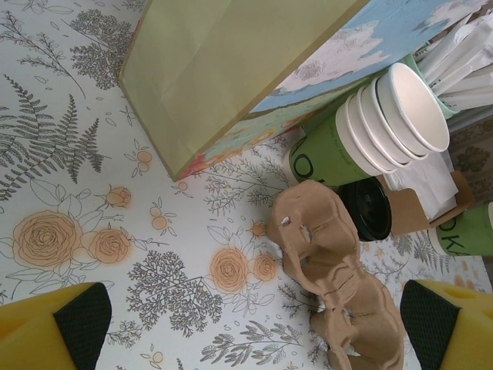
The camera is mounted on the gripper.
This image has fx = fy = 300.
As viewed by the camera, the green cup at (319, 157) sits, relative to the gripper fingers, on the right.
To line up with the gripper, the brown pulp carrier tray at (312, 227) must be moved to the left in this image.
